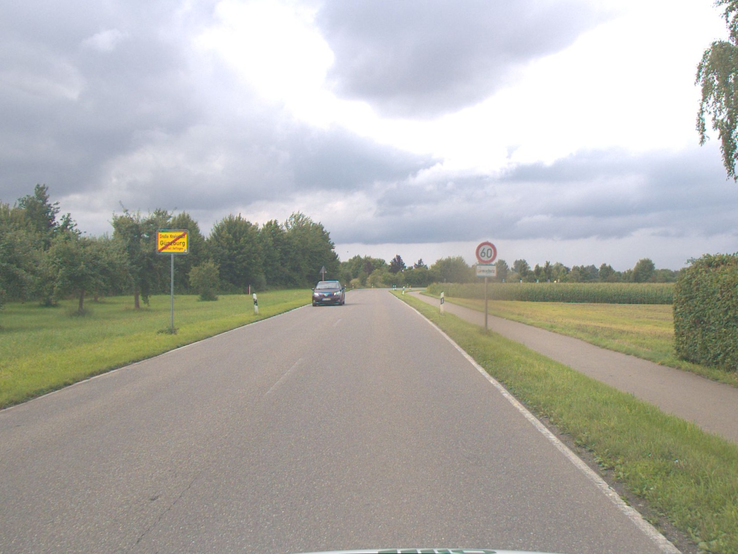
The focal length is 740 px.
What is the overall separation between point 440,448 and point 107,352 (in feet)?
37.0

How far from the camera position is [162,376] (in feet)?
38.7

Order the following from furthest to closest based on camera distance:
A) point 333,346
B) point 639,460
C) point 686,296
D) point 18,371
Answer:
point 686,296 > point 333,346 > point 18,371 > point 639,460

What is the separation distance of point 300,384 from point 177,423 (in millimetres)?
2910

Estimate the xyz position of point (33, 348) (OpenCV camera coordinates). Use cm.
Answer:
(-773, 158, 1750)

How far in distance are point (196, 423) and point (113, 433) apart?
2.83ft

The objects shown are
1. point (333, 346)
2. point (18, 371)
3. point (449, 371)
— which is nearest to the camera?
point (449, 371)

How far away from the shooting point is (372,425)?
774 centimetres

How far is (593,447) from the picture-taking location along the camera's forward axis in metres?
6.78

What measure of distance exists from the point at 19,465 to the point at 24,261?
27.9 m

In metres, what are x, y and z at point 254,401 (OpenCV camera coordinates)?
(-1.40, 1.45, 9.20)

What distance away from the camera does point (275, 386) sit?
10.5 meters

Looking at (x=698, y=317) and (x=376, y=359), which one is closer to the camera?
(x=376, y=359)

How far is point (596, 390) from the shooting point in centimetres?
1048

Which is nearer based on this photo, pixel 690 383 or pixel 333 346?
pixel 690 383

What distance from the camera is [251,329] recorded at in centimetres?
2326

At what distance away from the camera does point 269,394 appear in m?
9.73

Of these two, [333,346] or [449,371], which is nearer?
[449,371]

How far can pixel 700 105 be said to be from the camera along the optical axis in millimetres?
16670

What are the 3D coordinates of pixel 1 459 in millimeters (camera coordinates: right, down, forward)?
(-3131, 1480, 6490)

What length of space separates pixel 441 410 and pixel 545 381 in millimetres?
2548

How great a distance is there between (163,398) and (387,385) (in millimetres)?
3001

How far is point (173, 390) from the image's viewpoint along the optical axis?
10.2 metres
